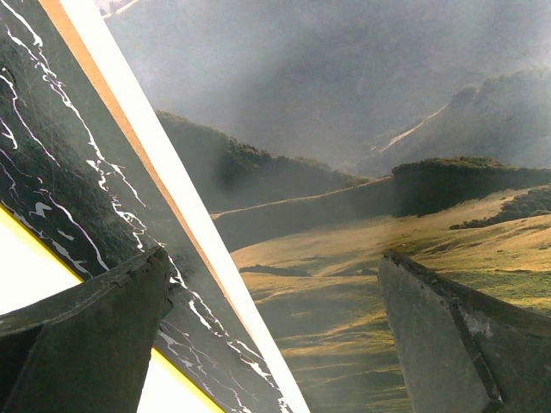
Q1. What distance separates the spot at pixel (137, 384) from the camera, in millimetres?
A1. The range from the camera to the spot at pixel (137, 384) is 116 mm.

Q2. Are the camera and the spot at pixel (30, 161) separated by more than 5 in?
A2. Yes

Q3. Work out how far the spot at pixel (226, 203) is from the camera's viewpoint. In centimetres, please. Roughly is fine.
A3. From the lens, the spot at pixel (226, 203) is about 16 cm away.

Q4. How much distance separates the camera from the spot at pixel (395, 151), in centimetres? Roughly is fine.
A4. The distance between the lens and the spot at pixel (395, 151) is 12 cm.

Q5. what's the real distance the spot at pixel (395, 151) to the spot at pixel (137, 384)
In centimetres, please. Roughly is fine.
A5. In the real scene, the spot at pixel (395, 151) and the spot at pixel (137, 384) are separated by 11 cm, point to point.

